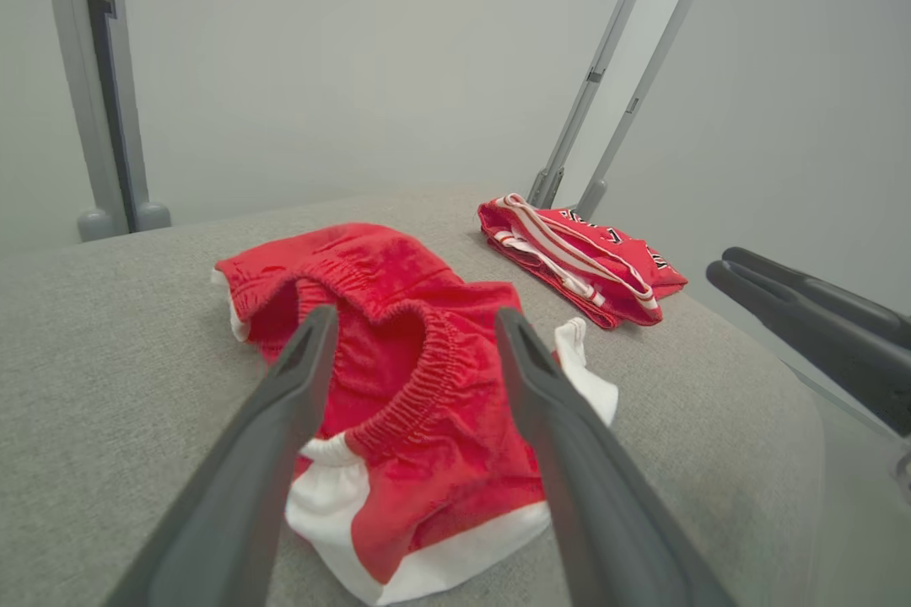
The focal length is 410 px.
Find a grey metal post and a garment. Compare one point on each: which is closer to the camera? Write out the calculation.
Grey metal post: pixel (543, 190), depth ~ 123.0 cm
Garment: pixel (588, 260), depth ~ 35.5 cm
Depths: 35.5 < 123.0
Closer: garment
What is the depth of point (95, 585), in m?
0.142
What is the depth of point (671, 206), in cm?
107.2
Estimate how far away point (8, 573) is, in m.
0.137
